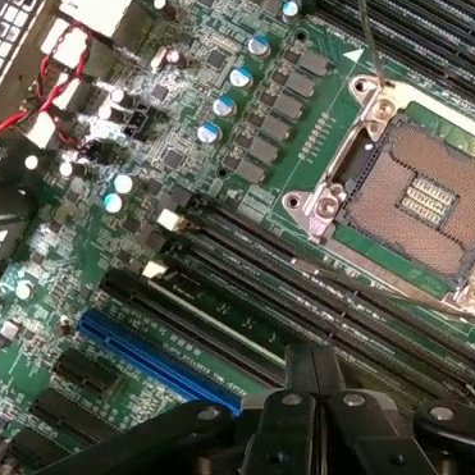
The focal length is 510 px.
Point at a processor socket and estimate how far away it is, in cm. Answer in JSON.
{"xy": [425, 200], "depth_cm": 20.9}
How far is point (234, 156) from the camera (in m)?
0.215
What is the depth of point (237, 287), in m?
0.213
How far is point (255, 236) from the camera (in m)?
0.209
